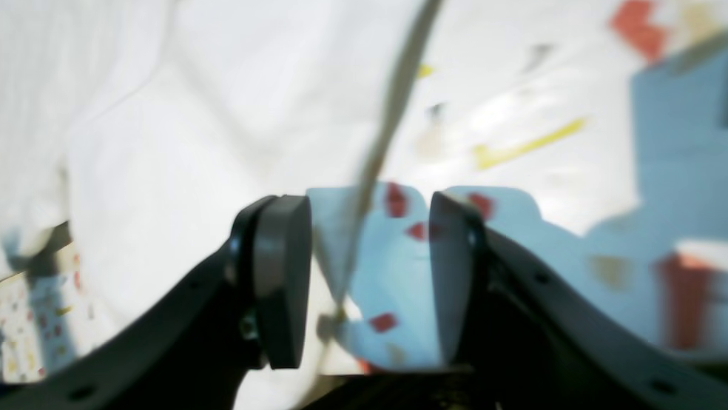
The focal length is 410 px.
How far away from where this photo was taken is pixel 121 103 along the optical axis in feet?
0.833

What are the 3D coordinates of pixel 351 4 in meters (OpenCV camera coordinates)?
(-0.005, -0.076, 0.160)

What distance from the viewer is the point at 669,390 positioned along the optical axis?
0.170 feet

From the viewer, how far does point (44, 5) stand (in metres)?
0.323

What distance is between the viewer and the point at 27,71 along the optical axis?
34.4cm

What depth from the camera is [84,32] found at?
0.284 metres

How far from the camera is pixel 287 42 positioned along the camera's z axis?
176 mm

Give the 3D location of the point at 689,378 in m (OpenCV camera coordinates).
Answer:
(0.045, 0.024, 0.054)

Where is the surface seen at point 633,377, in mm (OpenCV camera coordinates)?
(37, 24, 53)

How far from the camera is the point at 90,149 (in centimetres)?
27.2

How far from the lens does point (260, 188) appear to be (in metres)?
0.189

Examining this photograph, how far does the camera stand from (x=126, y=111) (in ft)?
0.820
